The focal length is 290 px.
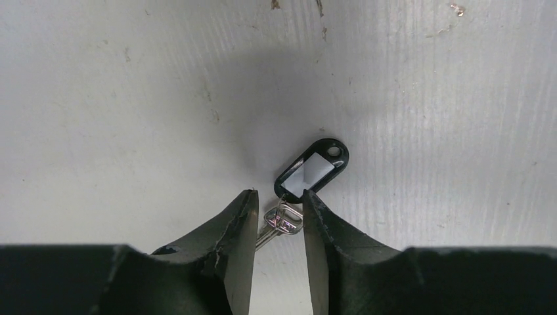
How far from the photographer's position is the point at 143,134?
155mm

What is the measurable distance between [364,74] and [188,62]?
0.080 metres

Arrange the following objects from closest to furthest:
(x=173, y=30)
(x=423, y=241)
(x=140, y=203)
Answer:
(x=173, y=30), (x=423, y=241), (x=140, y=203)

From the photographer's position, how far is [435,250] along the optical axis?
3.4cm

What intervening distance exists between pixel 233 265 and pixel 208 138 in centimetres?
8.5

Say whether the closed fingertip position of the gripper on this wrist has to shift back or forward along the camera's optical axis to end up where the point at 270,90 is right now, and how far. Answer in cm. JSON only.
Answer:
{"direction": "back", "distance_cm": 1.8}

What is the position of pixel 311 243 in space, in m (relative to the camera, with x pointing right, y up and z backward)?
(0.011, -0.032, -0.110)

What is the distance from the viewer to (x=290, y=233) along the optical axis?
0.165 metres

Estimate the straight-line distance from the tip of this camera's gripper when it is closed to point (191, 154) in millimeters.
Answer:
53

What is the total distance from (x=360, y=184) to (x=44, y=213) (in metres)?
0.221

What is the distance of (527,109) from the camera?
0.113m

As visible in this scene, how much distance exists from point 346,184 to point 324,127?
33 millimetres

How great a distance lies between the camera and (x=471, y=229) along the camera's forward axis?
145mm

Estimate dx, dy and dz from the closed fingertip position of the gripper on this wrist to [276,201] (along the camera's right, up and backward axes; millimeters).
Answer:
(-2, -4, -10)

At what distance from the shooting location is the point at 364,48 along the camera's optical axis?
0.115 meters

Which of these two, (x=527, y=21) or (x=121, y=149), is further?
(x=121, y=149)

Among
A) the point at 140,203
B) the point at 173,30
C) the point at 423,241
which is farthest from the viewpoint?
the point at 140,203

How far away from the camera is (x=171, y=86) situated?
13.9 cm

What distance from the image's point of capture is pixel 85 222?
199 millimetres

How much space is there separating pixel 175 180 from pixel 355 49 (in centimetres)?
12.0

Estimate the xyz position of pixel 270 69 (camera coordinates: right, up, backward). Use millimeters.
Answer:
(-5, 40, -127)

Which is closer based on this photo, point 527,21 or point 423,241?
point 527,21

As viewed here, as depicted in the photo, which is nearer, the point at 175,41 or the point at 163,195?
the point at 175,41

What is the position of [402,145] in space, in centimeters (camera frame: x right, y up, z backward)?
(5.5, 0.7, -13.1)

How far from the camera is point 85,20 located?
13.2 cm

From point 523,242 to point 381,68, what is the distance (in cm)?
11.7

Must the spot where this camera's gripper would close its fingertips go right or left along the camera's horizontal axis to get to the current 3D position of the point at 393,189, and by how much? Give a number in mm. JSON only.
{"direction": "right", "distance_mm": 57}
